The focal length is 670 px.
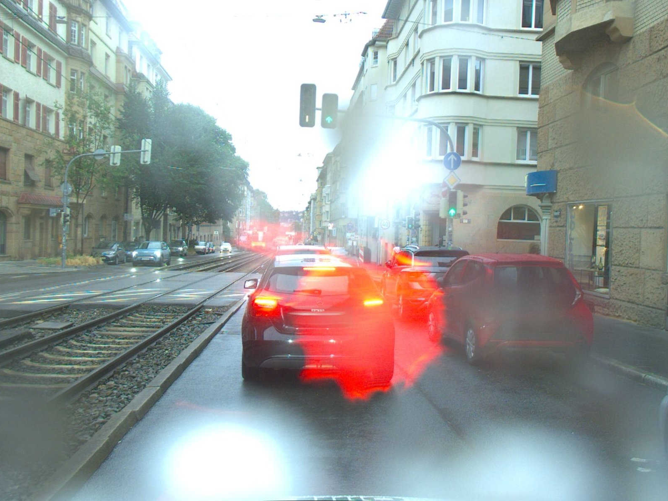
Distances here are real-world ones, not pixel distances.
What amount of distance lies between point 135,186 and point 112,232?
7831mm

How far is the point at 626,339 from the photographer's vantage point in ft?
36.2

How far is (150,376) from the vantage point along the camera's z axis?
24.9 ft

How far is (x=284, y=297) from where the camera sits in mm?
7416

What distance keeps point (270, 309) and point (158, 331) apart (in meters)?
5.76

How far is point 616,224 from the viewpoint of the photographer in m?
14.7

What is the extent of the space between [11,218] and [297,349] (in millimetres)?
35923

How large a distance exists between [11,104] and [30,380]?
3425 centimetres

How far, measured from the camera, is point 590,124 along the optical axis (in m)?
16.7

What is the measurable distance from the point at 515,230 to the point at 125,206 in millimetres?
41001

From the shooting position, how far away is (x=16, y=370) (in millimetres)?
8536

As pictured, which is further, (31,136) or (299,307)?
(31,136)

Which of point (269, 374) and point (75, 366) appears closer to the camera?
point (269, 374)

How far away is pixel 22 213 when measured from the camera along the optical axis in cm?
3903

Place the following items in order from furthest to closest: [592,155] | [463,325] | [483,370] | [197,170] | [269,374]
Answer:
[197,170]
[592,155]
[463,325]
[483,370]
[269,374]

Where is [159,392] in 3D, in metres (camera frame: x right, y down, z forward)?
(-1.76, 1.36, 6.75)

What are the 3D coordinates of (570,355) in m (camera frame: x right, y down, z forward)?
(3.32, 1.41, 9.61)

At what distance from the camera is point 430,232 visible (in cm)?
3552

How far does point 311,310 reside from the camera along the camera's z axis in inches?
290

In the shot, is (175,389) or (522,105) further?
(522,105)

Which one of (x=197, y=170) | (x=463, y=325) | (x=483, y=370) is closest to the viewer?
(x=483, y=370)

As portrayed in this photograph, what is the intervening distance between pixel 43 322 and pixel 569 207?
1267cm

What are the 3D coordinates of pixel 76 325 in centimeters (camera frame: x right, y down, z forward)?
(-491, 137, 1274)
